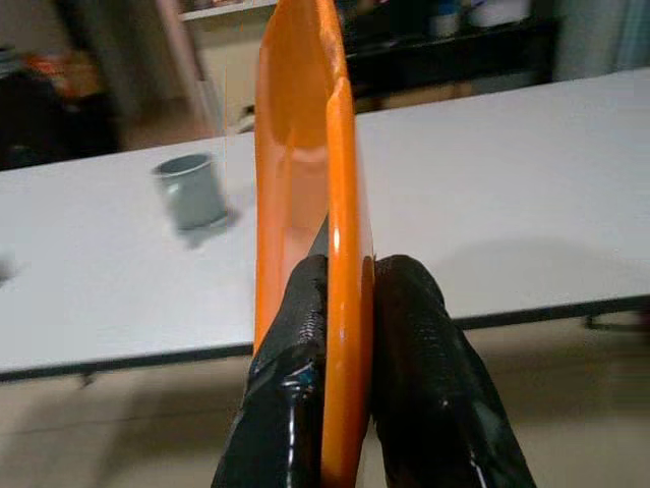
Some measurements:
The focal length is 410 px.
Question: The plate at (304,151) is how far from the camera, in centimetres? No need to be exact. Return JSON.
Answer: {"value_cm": 17}

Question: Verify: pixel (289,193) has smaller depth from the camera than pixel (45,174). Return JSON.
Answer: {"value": true}

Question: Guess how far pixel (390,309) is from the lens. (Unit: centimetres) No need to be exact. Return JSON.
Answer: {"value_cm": 7}

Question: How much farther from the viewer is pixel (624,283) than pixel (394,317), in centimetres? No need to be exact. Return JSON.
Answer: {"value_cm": 26}

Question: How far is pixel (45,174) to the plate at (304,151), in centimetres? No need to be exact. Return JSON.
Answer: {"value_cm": 94}

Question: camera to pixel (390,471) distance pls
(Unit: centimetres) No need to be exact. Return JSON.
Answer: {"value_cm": 6}

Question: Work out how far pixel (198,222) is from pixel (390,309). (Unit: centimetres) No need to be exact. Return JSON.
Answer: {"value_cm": 49}

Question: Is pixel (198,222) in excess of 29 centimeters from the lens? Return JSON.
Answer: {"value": true}

